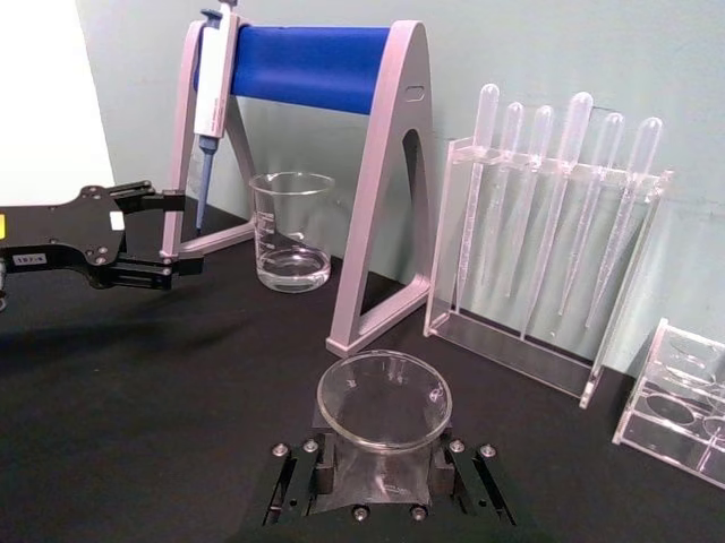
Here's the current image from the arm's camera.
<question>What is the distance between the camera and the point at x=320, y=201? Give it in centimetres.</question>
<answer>46.7</answer>
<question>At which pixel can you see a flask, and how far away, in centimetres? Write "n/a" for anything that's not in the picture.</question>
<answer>x=384, y=403, 16.6 cm</answer>
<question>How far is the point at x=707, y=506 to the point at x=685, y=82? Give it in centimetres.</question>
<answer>28.4</answer>
